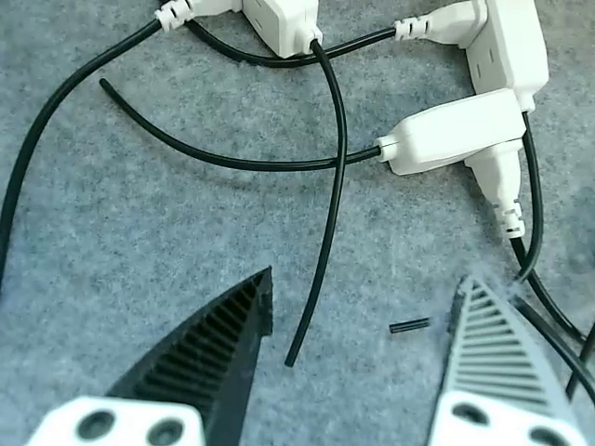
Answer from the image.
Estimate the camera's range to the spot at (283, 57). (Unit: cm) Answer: 18.4 cm or so.
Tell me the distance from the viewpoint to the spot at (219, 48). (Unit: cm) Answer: Close to 18.5 cm.
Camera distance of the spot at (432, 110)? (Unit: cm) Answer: 16.1 cm.
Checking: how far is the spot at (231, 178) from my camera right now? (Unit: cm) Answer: Somewhere near 17.4 cm.
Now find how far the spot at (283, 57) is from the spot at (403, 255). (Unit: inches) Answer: I'd say 3.9 in.
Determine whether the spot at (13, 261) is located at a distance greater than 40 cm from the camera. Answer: Nope.
